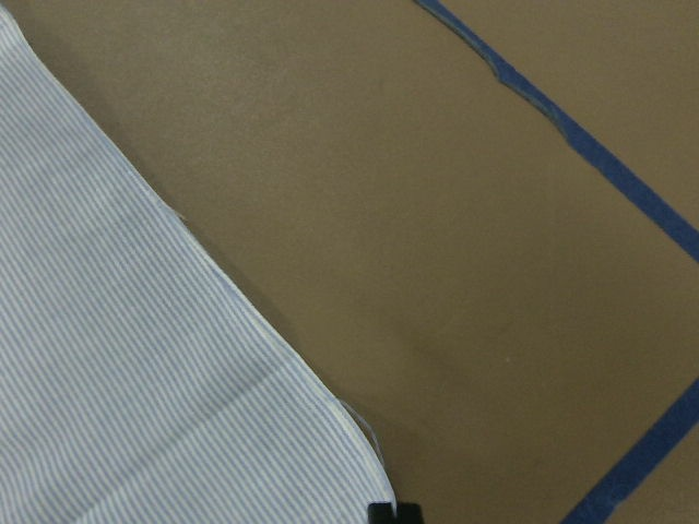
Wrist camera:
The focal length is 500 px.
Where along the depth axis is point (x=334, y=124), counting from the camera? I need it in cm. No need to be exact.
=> ~22 cm
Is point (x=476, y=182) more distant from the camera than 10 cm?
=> Yes
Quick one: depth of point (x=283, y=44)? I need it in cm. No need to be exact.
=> ~23 cm
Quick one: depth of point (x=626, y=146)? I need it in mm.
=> ~211 mm
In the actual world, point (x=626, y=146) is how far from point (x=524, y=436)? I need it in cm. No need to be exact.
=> ~13 cm
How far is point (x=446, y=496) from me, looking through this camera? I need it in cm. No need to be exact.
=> ~18 cm
